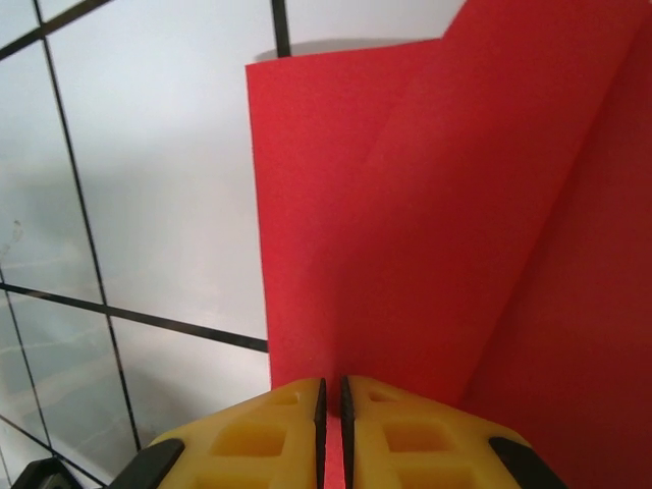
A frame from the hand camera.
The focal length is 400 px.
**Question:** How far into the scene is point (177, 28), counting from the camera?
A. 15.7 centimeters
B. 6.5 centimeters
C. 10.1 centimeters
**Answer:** C

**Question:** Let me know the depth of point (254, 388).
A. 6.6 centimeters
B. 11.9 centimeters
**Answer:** B

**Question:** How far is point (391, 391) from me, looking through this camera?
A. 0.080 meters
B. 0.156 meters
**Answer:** A

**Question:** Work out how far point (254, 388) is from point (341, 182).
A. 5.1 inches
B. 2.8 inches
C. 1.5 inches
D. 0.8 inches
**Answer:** B

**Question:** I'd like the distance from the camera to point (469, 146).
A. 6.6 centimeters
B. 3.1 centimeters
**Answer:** A

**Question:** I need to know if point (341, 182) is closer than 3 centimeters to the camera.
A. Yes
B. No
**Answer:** B

